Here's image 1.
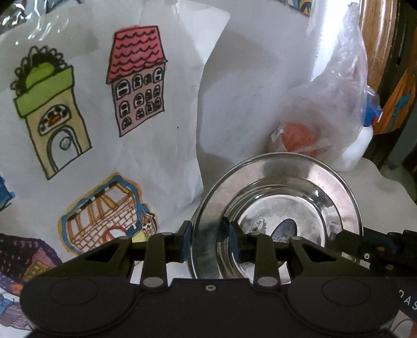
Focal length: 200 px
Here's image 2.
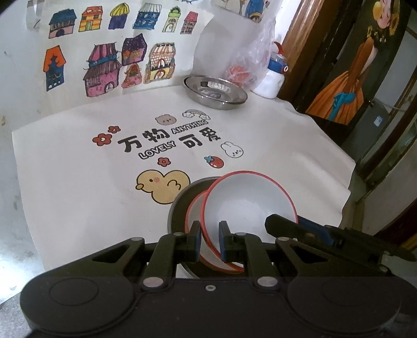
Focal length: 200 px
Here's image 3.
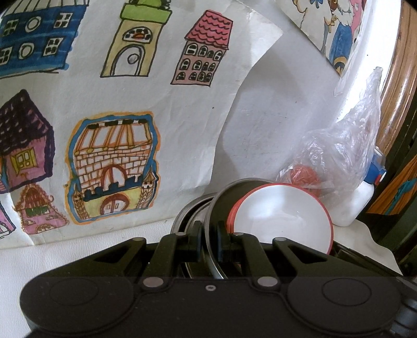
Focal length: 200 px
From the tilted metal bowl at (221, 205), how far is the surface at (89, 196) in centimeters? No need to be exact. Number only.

11

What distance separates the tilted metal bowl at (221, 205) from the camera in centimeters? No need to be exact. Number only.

16

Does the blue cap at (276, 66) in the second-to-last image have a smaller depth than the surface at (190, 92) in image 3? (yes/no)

No.

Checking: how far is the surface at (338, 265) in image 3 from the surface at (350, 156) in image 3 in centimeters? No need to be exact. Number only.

22

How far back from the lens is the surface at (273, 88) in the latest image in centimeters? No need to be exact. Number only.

19

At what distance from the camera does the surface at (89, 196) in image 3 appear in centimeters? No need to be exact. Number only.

14

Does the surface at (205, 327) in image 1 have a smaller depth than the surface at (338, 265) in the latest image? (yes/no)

Yes.

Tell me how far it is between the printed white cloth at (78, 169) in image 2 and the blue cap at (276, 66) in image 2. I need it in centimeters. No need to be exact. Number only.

60

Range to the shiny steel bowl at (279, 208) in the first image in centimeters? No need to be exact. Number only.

17

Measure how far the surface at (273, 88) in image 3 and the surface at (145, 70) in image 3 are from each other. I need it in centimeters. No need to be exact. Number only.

14

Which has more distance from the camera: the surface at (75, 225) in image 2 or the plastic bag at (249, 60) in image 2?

plastic bag at (249, 60) in image 2

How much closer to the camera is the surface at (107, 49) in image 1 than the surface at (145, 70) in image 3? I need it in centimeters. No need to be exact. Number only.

4

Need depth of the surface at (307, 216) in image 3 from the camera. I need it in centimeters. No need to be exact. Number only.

16

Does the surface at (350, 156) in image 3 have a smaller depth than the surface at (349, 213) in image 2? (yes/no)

Yes.

